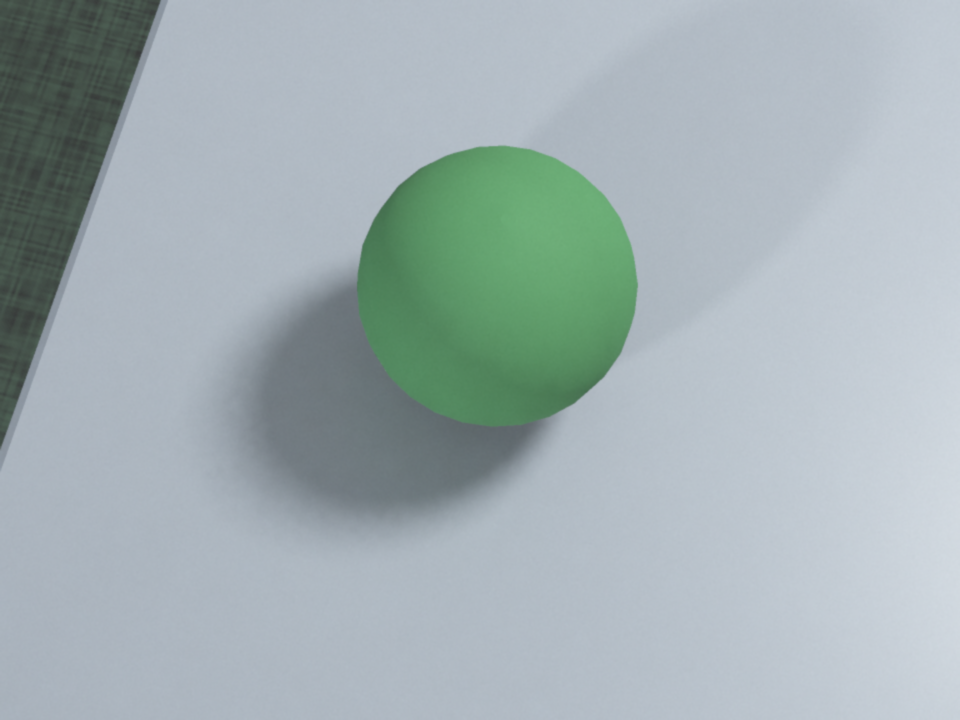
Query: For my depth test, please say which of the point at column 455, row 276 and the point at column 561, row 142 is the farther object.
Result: point at column 561, row 142
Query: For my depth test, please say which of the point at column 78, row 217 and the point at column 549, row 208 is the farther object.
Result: point at column 78, row 217
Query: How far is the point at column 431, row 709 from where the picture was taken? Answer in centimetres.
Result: 51.0
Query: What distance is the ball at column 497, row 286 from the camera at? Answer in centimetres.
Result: 49.1
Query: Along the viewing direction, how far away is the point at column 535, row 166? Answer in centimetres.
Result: 50.4
